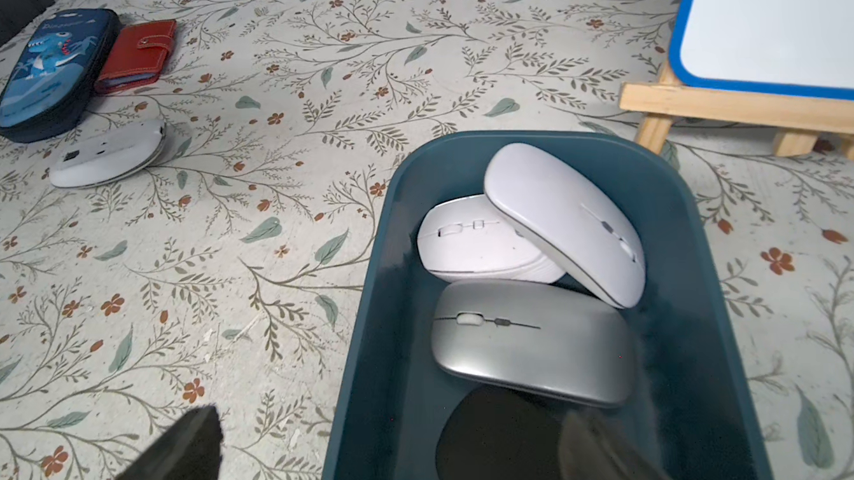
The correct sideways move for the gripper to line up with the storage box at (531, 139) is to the right.
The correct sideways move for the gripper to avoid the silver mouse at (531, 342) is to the left.
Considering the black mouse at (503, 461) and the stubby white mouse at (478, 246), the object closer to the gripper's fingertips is the black mouse.
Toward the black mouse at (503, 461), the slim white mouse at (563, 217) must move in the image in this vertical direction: down.
